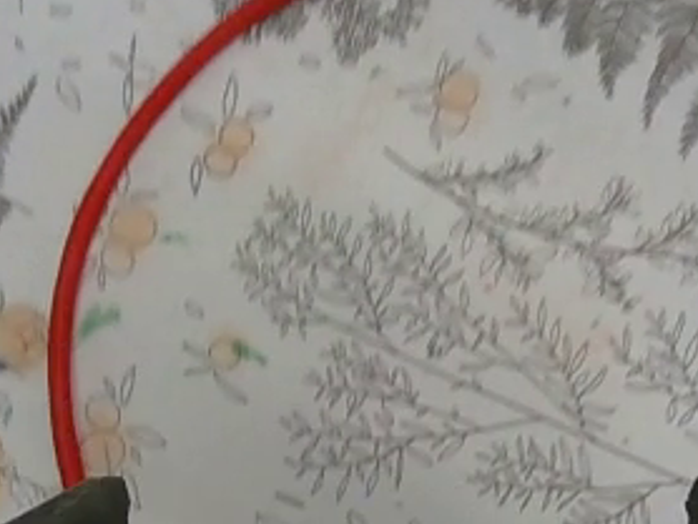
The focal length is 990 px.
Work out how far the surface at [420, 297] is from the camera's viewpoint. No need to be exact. 10 in
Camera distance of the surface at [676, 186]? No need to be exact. 10 in
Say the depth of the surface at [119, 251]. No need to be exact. 11 in
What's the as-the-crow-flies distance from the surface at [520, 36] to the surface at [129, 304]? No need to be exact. 5 in
